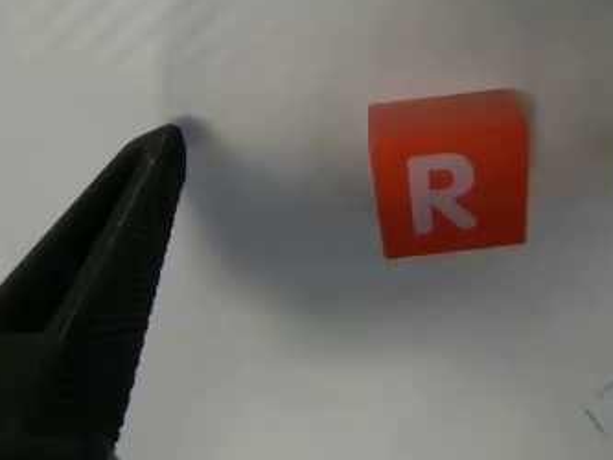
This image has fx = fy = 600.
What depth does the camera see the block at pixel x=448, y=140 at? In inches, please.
4.3 in
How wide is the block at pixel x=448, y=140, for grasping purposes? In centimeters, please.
2.9 cm
